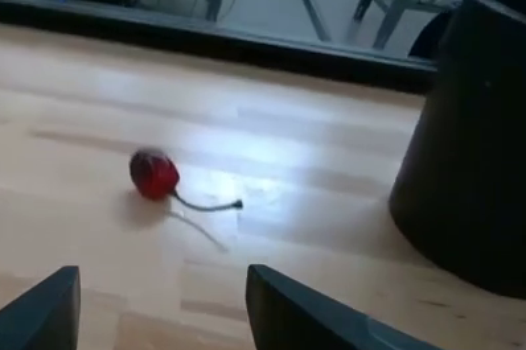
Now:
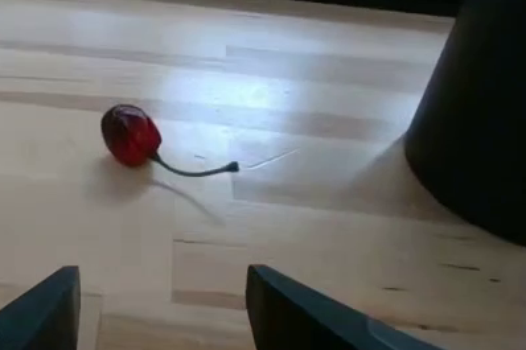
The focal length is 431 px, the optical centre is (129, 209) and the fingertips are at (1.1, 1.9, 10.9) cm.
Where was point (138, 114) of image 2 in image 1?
[160, 157]
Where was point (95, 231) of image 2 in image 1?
[119, 249]
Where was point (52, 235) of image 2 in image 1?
[82, 249]
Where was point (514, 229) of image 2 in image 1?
[478, 273]
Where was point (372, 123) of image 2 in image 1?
[361, 180]
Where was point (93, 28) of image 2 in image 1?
[126, 86]
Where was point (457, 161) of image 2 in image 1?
[428, 214]
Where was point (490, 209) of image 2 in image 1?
[457, 255]
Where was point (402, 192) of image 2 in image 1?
[383, 238]
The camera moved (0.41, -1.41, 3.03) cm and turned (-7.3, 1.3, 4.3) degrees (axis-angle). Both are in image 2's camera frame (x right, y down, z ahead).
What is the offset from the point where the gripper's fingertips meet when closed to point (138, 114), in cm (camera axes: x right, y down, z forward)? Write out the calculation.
In image 1: (160, 157)
Lens distortion: small
With the camera's turn undone = (160, 157) rotated by (7.3, -1.3, -4.3) degrees = (145, 98)
Shift in y = 98 - 114 = -16 px
Pixels from centre = 98 - 209 = -111 px
Depth = (focal length × move down - pixels from centre × move ahead) / shift = (431 × (-1.41) - (-111) × 3.03) / (-16) = (-607.71 - (-336.33)) / (-16) = -271.38 / (-16) = 17.0 cm
Right of the camera = (x - centre x) × depth / focal length = (138 - 129) × 17.0 / 431 = 0.4 cm
Down from the camera = (y - centre y) × depth / focal length = (114 - 209) × 17.0 / 431 = -3.7 cm
Offset = (right, down, depth) - fingertips = (0.4, -3.7, 17.0) - (1.1, 1.9, 10.9) = (-0.7, -5.6, 6.1) cm
Is that point where the fingertips would close? no
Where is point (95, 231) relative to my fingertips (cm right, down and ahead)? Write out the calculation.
In image 1: (119, 249)
Lens distortion: small
With the camera's turn undone = (119, 249) rotated by (7.3, -1.3, -4.3) degrees = (110, 195)
Shift in y = 195 - 231 = -36 px
Pixels from centre = 195 - 209 = -14 px
Depth = (focal length × move down - pixels from centre × move ahead) / shift = (431 × (-1.41) - (-14) × 3.03) / (-36) = (-607.71 - (-42.42)) / (-36) = -565.29 / (-36) = 15.7 cm
Right of the camera = (x - centre x) × depth / focal length = (95 - 129) × 15.7 / 431 = -1.2 cm
Down from the camera = (y - centre y) × depth / focal length = (231 - 209) × 15.7 / 431 = 0.8 cm
Offset = (right, down, depth) - fingertips = (-1.2, 0.8, 15.7) - (1.1, 1.9, 10.9) = (-2.3, -1.1, 4.8) cm
Is that point where the fingertips would close? no
